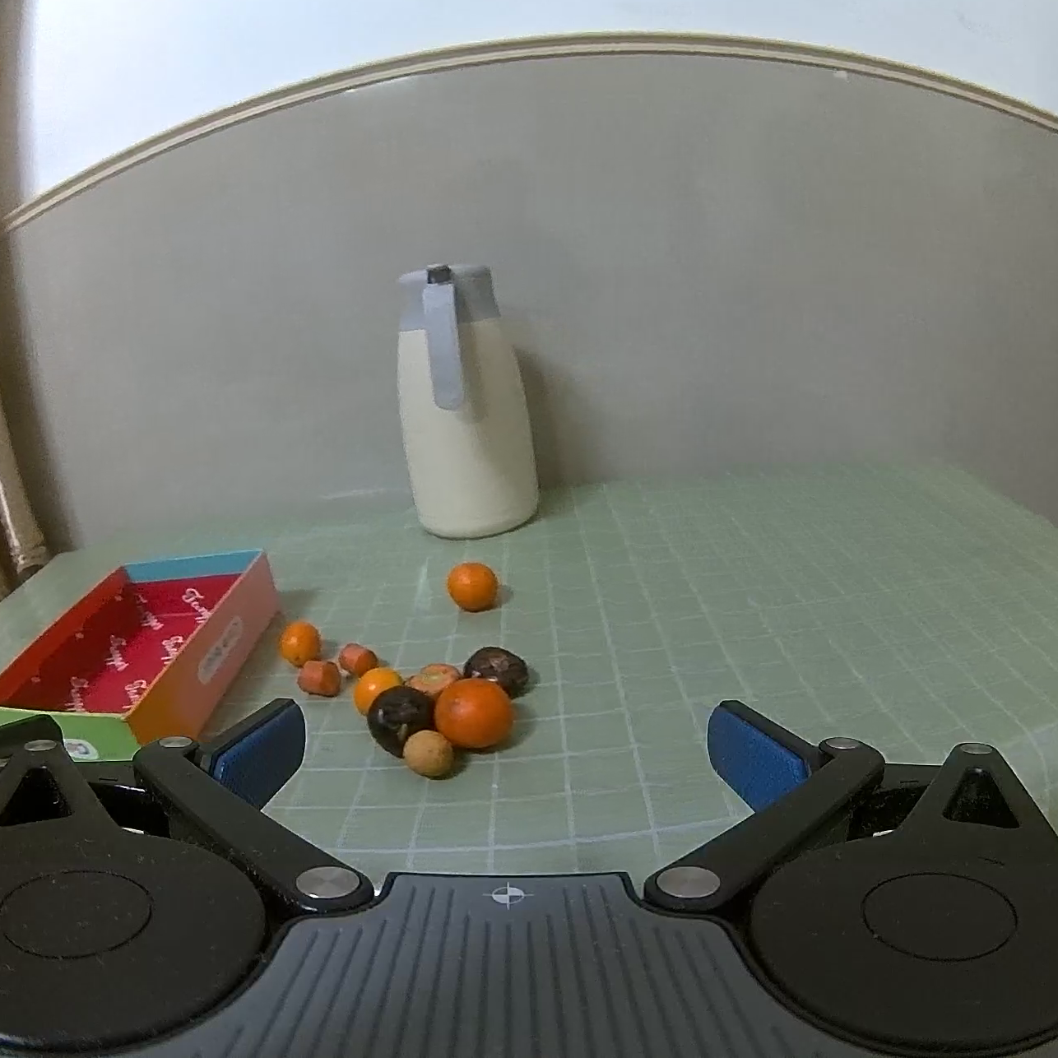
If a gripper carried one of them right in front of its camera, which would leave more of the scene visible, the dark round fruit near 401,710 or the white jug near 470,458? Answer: the dark round fruit
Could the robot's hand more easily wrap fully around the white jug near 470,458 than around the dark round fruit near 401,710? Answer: no
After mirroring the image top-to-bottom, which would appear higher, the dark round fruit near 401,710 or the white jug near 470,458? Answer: the dark round fruit
